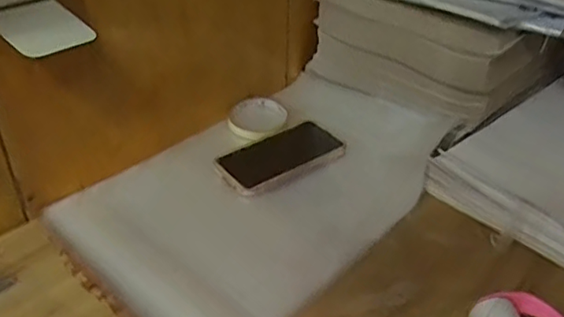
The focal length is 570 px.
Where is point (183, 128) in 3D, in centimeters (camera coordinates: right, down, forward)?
(-12.6, -3.9, 73.2)

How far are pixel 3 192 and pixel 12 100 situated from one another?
9.9 centimetres

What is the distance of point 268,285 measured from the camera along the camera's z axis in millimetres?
552

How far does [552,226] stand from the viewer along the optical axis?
1.892 feet

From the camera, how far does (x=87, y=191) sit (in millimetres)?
646

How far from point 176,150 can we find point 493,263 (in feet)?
1.294

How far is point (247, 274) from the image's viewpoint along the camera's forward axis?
55.7 centimetres

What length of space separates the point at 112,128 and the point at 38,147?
85 mm

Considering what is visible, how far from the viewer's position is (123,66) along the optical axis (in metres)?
0.625

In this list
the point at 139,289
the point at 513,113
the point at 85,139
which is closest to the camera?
the point at 139,289

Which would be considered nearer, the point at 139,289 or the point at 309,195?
the point at 139,289

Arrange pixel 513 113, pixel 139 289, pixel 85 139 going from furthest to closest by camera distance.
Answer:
pixel 513 113 → pixel 85 139 → pixel 139 289

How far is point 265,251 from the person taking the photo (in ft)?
1.913

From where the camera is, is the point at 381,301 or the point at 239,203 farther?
the point at 239,203

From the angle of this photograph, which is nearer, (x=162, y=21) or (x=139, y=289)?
(x=139, y=289)

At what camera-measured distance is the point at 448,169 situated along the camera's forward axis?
0.645 metres

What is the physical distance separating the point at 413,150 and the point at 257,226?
23.5 centimetres

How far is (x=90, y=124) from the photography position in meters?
0.620

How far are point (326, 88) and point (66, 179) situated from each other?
1.208 ft

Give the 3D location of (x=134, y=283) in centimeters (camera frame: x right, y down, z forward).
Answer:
(-14.1, 11.9, 54.3)

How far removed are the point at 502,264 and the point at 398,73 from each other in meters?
0.280

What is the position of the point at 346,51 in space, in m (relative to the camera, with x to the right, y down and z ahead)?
(0.090, -0.150, 0.796)

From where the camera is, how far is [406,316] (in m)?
0.535
